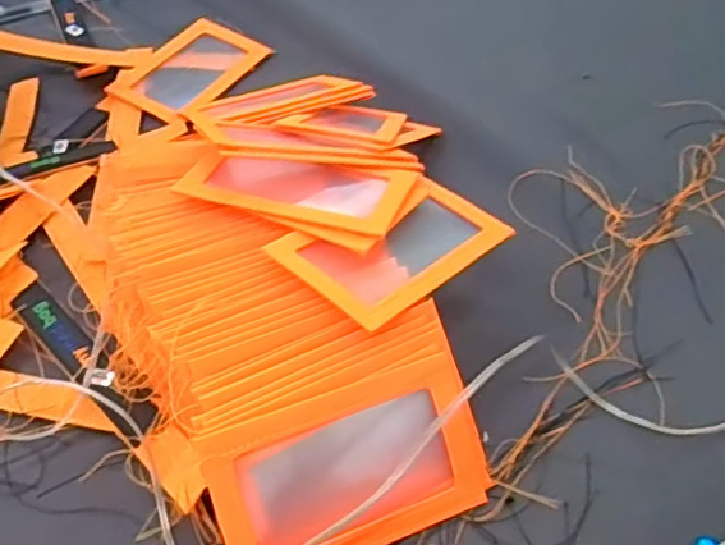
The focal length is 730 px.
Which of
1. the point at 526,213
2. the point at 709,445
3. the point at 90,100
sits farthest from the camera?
the point at 90,100

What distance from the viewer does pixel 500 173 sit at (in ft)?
1.45

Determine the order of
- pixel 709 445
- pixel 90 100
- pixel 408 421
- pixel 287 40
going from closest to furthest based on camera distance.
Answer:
pixel 408 421 → pixel 709 445 → pixel 90 100 → pixel 287 40

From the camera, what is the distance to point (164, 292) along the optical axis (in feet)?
1.00

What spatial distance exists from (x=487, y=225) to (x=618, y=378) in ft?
0.30

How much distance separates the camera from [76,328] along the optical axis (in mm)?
346

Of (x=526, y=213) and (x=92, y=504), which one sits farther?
(x=526, y=213)

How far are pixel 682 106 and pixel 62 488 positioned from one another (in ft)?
1.41

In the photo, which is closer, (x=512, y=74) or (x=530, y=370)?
(x=530, y=370)

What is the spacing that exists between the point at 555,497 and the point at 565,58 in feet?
1.08

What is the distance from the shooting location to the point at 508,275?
0.39 m

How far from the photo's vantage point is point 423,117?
47.4 centimetres

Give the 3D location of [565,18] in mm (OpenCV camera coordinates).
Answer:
(149, -187, 561)

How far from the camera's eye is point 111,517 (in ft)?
0.95

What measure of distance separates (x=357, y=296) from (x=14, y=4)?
0.42 meters

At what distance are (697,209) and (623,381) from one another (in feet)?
0.43

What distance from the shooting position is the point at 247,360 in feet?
0.94

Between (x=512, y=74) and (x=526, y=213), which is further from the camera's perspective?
(x=512, y=74)

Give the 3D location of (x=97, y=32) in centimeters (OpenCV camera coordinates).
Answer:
(-19.6, -17.7, 53.5)

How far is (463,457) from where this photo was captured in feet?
0.97

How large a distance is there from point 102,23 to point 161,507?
397 millimetres

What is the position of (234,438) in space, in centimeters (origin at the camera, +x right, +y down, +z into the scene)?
(-4.7, 6.1, 26.6)

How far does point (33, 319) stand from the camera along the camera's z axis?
350 millimetres
